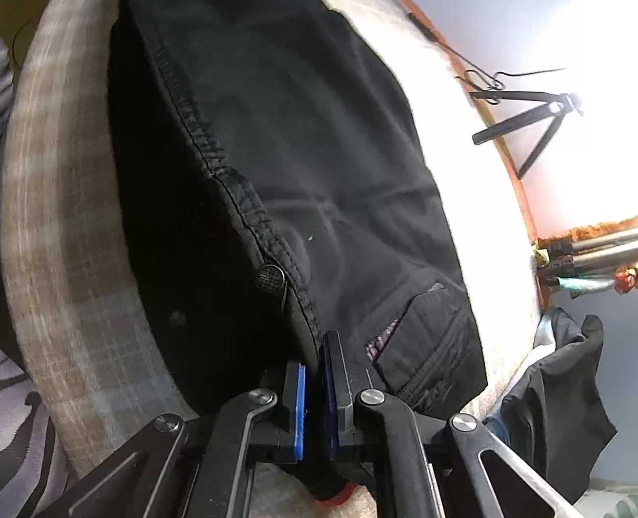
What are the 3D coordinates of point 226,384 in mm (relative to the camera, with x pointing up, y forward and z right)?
(-64, 139, -47)

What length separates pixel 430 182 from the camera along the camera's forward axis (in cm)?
24.6

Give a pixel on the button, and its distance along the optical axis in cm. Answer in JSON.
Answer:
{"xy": [269, 280], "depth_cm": 12.2}

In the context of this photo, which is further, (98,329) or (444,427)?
(98,329)

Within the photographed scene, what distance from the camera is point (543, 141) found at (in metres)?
0.351

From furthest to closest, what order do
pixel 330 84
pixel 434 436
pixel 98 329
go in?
pixel 330 84, pixel 98 329, pixel 434 436

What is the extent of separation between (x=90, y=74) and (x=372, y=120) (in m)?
0.223

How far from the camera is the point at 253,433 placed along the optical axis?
0.068 m

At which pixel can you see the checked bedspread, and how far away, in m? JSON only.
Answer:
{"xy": [77, 263], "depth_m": 0.122}

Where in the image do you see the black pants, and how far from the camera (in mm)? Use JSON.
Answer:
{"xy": [287, 156], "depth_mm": 183}

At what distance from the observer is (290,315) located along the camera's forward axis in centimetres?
11.9

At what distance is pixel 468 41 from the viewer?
16.42 inches

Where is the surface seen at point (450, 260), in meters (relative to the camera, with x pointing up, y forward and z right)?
(-0.002, 0.244, 0.114)

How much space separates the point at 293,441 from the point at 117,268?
0.420 ft

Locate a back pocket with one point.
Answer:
[423, 336]

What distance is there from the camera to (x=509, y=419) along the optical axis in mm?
227

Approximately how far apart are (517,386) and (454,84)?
0.422m

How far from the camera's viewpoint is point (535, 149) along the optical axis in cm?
37.6

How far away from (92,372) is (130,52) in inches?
7.75

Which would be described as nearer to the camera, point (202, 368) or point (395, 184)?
point (202, 368)

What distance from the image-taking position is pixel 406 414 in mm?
71
